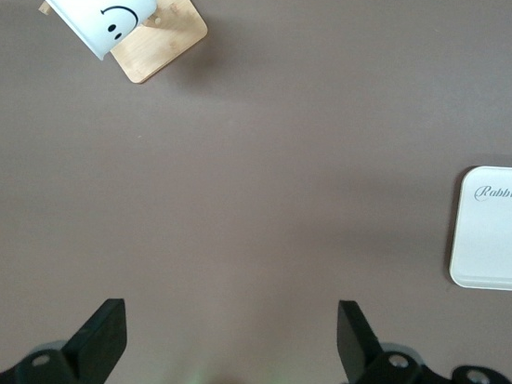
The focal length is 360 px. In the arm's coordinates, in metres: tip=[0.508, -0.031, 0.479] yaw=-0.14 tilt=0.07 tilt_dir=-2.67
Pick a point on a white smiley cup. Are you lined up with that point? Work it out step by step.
White smiley cup: pixel (94, 4)
Where the gripper would land: (264, 183)
Error right in the picture ≈ -0.144 m
Error up in the picture ≈ 0.208 m
Picture right, in the arm's axes = (cos(yaw), sin(yaw)) = (cos(-0.14), sin(-0.14)) = (0.990, -0.140)
Picture up, in the arm's axes = (-sin(yaw), cos(yaw)) = (0.140, 0.990)
Move = error right × picture right + error up × picture up = -0.144 × (0.990, -0.140) + 0.208 × (0.140, 0.990) = (-0.113, 0.226) m
Goal = tip + move = (0.508, -0.031) + (-0.113, 0.226) = (0.395, 0.195) m
Distance to move = √((-0.113)² + 0.226²) = 0.253 m
Lined up (within 0.02 m)? 0.253 ≥ 0.02, so no
